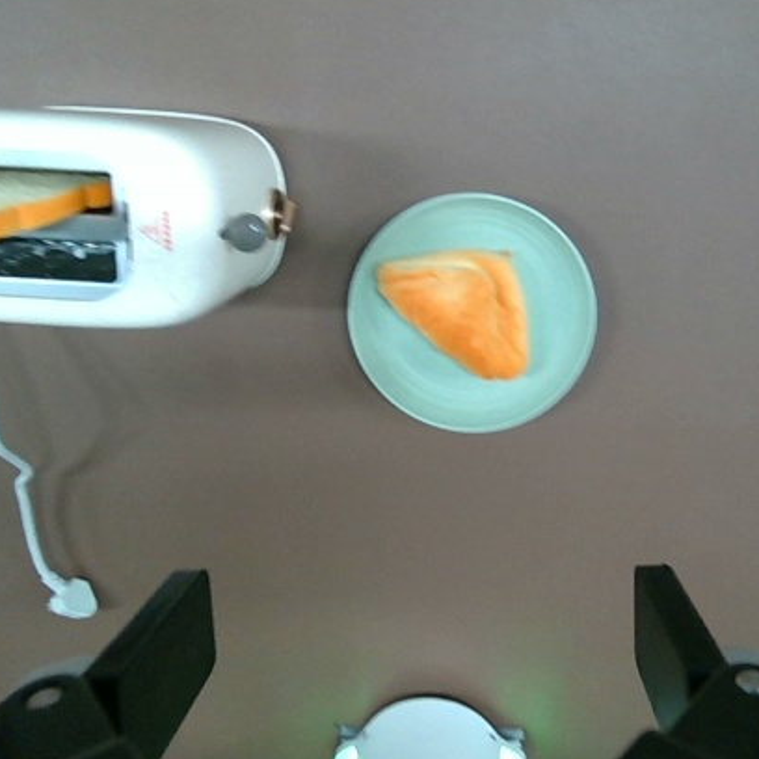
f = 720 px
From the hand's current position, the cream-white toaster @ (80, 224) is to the left.
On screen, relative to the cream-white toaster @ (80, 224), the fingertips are lower.
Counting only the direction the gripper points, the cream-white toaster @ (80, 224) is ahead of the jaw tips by 0.288 m.
